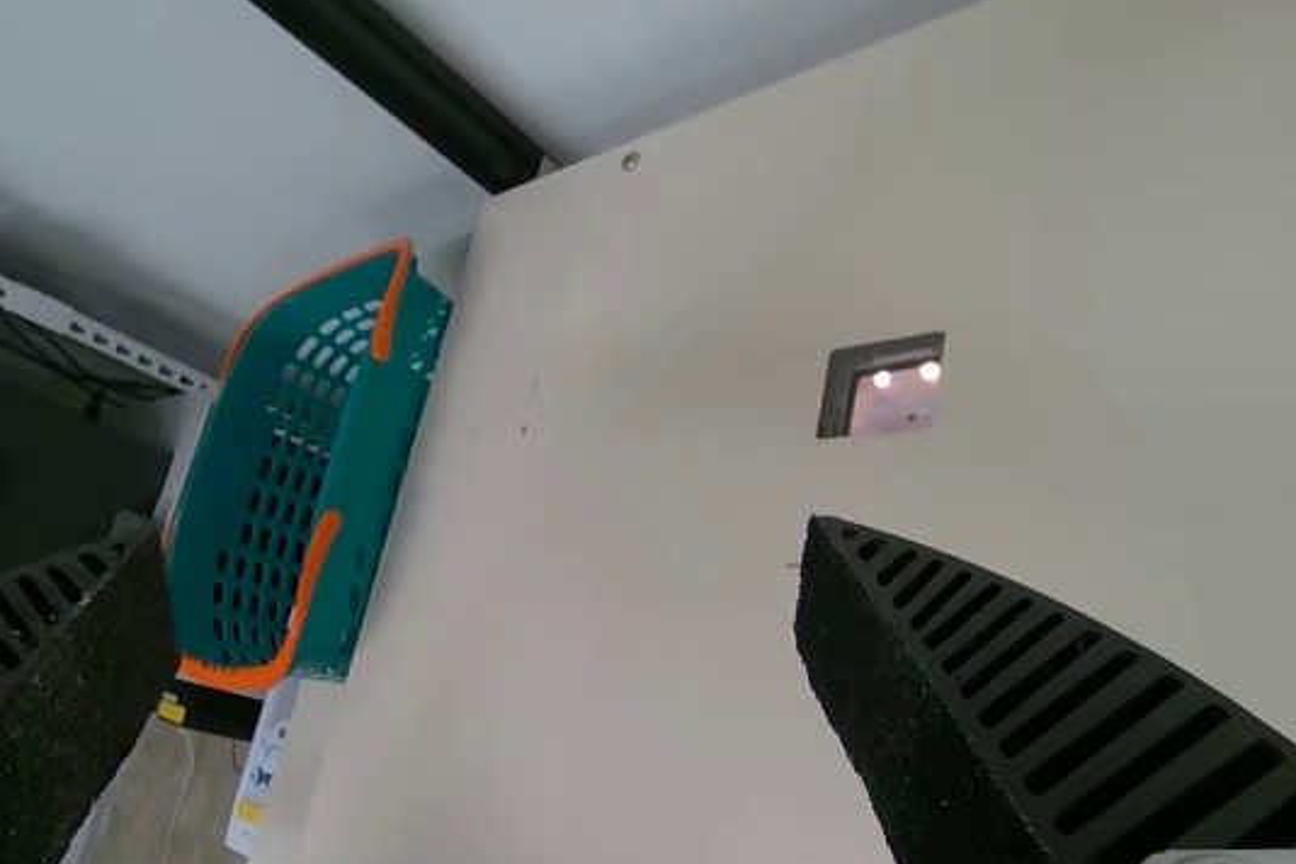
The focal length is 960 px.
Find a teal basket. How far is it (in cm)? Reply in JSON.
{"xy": [287, 503], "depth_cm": 93.6}
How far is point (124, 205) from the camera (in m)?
1.098
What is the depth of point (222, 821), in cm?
219.6
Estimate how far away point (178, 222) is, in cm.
111.6
